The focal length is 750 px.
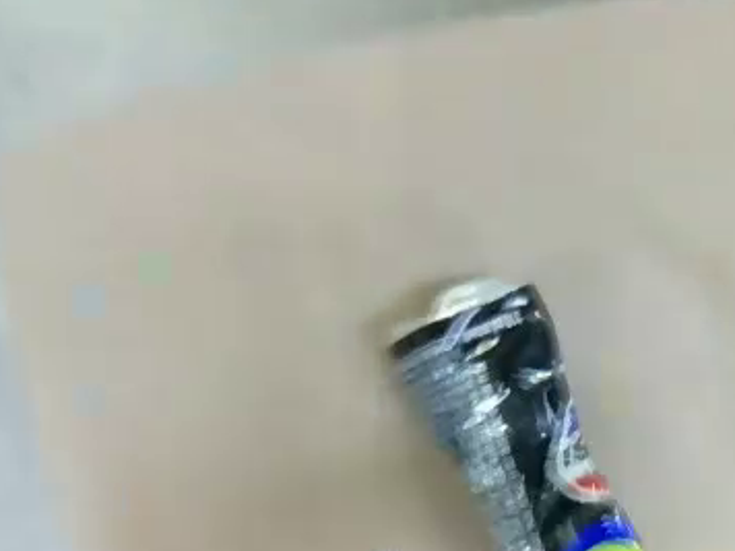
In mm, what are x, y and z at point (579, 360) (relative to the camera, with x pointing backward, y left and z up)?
(-288, -84, -33)

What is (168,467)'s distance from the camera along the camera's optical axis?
29.1 cm

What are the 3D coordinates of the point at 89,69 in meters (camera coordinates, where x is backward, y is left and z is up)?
(-1.189, 0.475, 0.355)

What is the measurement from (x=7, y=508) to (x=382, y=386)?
42.07 inches

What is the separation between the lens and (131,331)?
297 mm

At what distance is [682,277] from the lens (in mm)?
289

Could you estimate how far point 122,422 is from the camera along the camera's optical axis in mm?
294

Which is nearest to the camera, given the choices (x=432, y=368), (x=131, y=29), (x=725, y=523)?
(x=432, y=368)

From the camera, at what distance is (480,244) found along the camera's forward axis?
0.965ft

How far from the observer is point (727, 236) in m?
0.290

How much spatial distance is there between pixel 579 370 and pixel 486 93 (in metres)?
0.119

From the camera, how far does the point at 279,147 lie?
0.989 ft

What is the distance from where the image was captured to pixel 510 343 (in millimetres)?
237

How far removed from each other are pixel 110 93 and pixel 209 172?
3.238ft

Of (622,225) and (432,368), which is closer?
(432,368)

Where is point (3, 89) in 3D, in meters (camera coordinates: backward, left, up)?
(-1.196, 0.647, 0.337)

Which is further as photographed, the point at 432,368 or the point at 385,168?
the point at 385,168

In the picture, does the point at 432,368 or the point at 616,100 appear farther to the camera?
the point at 616,100

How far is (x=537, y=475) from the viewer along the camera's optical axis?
233mm

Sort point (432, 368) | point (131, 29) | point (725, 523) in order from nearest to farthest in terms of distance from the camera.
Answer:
point (432, 368) < point (725, 523) < point (131, 29)

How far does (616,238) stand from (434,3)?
971mm

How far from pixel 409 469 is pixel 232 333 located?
0.089 m

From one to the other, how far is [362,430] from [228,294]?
76 mm
